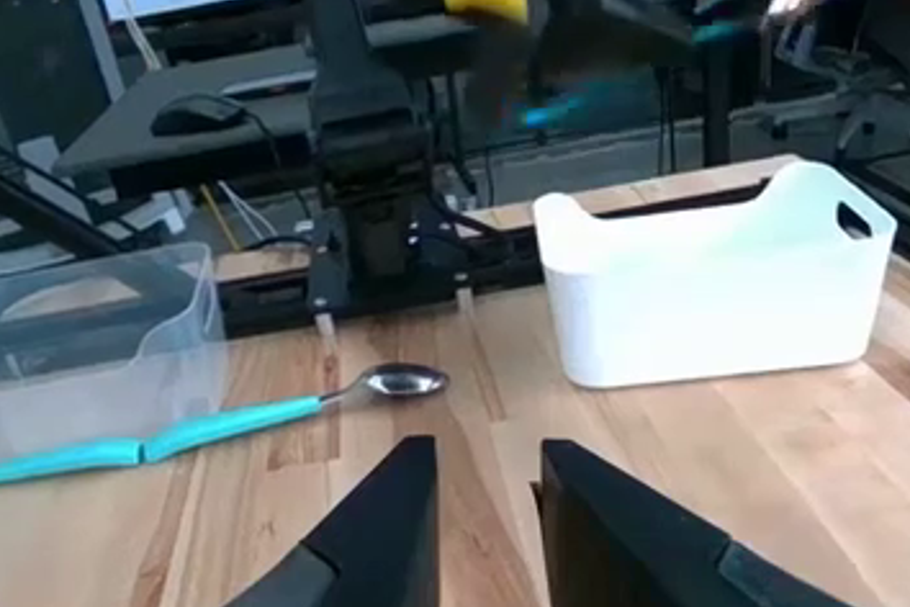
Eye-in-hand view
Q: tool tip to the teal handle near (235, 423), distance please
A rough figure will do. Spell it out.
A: Forty-two centimetres
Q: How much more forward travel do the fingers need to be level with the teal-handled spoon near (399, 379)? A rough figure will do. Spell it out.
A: Thirty-nine centimetres
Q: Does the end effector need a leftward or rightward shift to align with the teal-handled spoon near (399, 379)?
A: Left
